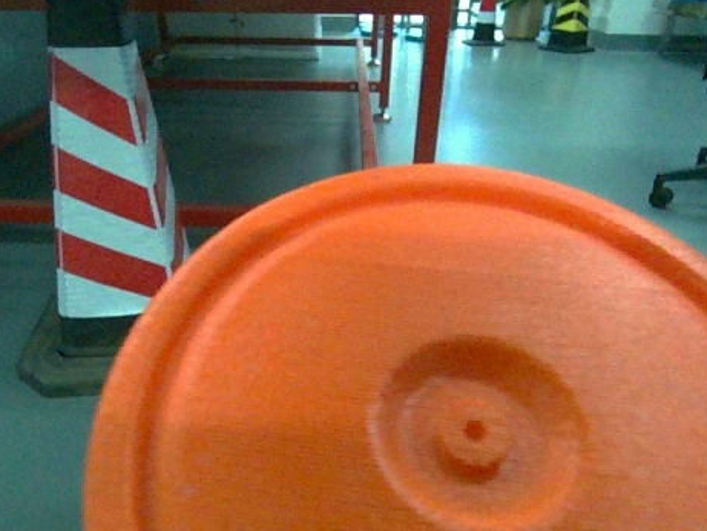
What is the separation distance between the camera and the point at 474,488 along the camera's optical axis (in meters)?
0.070

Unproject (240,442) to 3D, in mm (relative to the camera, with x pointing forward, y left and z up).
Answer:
(74, 14, -22)

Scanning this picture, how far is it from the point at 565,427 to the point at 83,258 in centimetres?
100.8

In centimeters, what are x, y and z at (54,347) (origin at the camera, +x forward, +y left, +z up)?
(104.4, 51.9, -14.2)

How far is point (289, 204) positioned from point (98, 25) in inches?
36.27

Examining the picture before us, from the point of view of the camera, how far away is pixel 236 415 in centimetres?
7.5

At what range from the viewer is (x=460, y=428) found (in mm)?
71

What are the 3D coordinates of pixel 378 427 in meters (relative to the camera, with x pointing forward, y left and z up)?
(0.073, -0.003, -0.019)

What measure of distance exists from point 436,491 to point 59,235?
3.320 ft

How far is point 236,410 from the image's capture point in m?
0.075

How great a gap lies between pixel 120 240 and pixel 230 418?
3.166ft

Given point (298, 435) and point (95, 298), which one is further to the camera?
point (95, 298)

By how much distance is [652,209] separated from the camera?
184.0 cm

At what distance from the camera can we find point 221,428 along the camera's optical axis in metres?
0.074

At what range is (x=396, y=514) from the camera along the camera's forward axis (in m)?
0.069

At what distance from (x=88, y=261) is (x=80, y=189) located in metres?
0.116

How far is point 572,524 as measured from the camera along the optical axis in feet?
0.226

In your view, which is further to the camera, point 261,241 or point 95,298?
point 95,298

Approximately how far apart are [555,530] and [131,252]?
0.988m

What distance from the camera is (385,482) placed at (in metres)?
0.070
